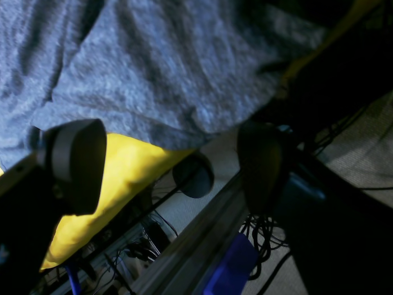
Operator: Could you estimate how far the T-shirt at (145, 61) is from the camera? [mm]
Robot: Estimated at 111 millimetres.
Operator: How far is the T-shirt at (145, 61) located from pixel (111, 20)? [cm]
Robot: It's about 2.5 centimetres.
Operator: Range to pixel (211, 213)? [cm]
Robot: I'd say 37.9 centimetres.
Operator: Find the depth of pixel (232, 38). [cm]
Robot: Around 8.9 centimetres.
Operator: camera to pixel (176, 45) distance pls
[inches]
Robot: Pixel (176, 45) sits about 4.0 inches away.
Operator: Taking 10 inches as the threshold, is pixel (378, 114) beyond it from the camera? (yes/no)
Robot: yes
